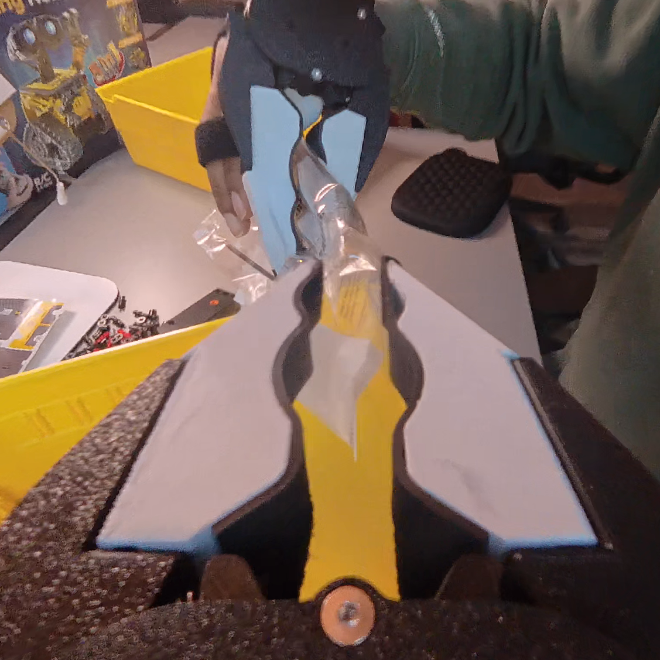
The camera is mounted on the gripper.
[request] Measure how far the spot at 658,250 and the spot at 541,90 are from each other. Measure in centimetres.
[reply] Estimated: 18.2 cm.
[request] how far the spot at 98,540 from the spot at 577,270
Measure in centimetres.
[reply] ~64.5 cm
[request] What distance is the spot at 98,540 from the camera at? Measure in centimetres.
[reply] About 6.7 cm.
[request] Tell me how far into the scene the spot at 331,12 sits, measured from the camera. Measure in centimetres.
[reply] 23.4 cm, roughly.
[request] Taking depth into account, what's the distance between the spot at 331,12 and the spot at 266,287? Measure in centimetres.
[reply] Approximately 14.4 cm.
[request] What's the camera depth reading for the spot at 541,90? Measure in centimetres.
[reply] 38.7 cm from the camera.
